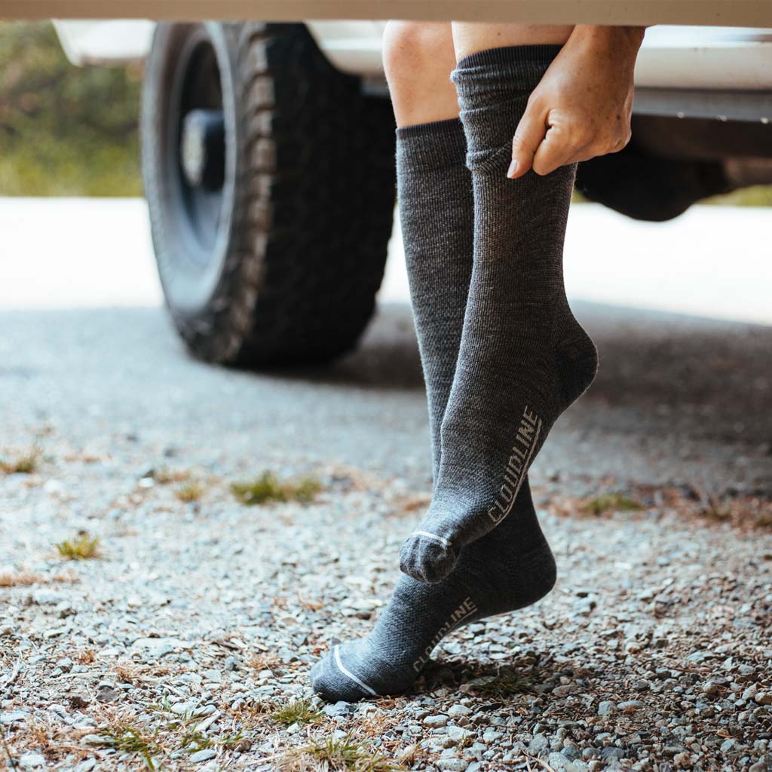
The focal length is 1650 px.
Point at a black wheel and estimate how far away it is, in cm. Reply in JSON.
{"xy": [264, 191], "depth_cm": 288.0}
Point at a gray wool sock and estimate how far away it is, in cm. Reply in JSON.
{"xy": [441, 336], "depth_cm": 164.7}
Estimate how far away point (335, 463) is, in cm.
250.9
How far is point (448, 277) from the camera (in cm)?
163.5
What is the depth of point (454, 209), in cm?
162.7
